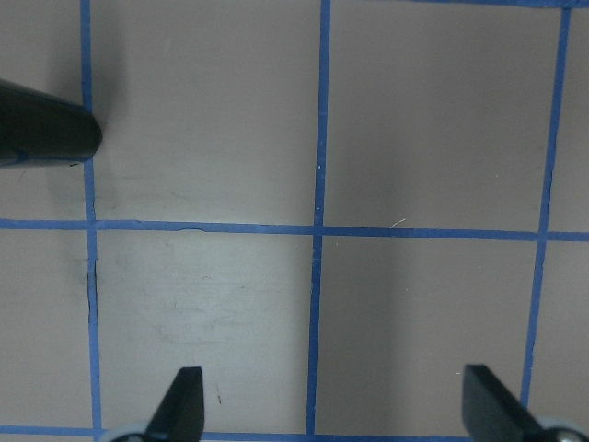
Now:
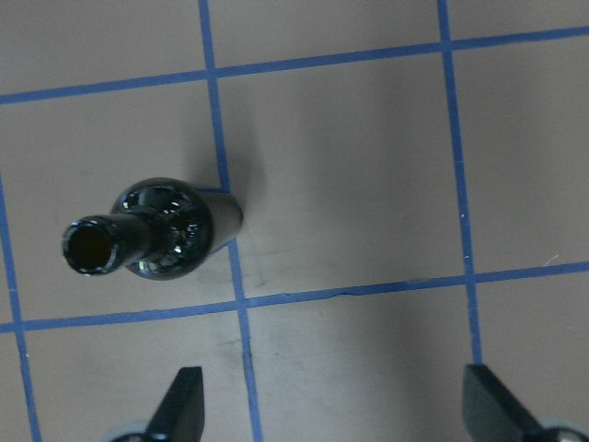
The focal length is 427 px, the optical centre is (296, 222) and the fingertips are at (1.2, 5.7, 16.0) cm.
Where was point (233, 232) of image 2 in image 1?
[89, 149]
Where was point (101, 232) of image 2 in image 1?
out of view
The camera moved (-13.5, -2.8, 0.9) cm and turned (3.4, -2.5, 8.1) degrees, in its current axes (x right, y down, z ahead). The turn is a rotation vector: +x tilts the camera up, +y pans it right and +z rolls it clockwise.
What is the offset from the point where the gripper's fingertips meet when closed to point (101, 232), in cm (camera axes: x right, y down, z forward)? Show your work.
In image 1: out of view, so can't triangulate
Depth by eye ≈ 19.8 cm
Right of the camera = (x - centre x) × depth / focal length = (101 - 296) × 19.8 / 427 = -9.0 cm
Down from the camera = (y - centre y) × depth / focal length = (232 - 222) × 19.8 / 427 = 0.5 cm
Offset = (right, down, depth) - fingertips = (-9.0, 0.5, 19.8) - (1.2, 5.7, 16.0) = (-10.2, -5.2, 3.8) cm
Between the fingers? no
